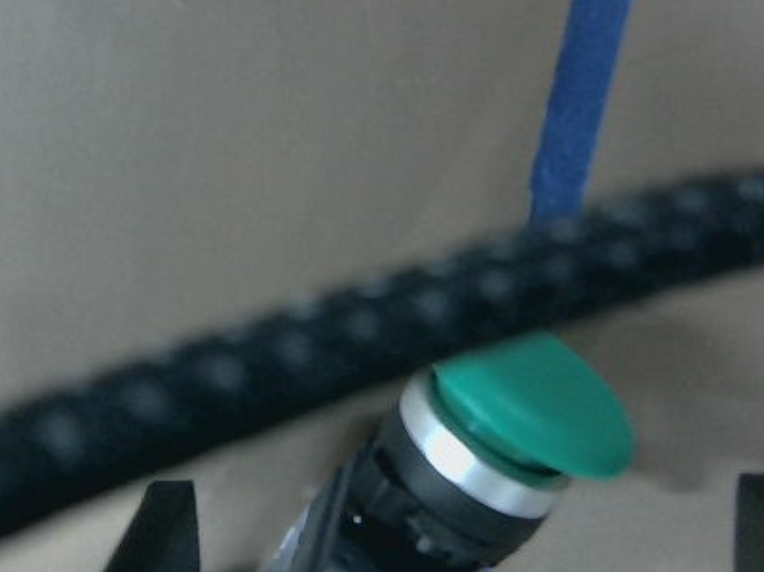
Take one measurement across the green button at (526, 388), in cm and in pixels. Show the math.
Actual span ≈ 2.1 cm
Edge pixels: (511, 340), (553, 471)
Span in pixels = √((553 - 511)² + (471 - 340)²) = 138 px
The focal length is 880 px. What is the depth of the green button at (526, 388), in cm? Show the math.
Depth = focal length × actual span / span in pixels = 880 × 2.1 / 138 = 13.4 cm
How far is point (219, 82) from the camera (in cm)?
15.6
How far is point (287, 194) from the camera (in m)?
0.16
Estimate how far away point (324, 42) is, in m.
0.15
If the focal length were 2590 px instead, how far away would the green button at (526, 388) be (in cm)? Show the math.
Depth = focal length × actual span / span in pixels = 2590 × 2.1 / 138 = 39.4 cm
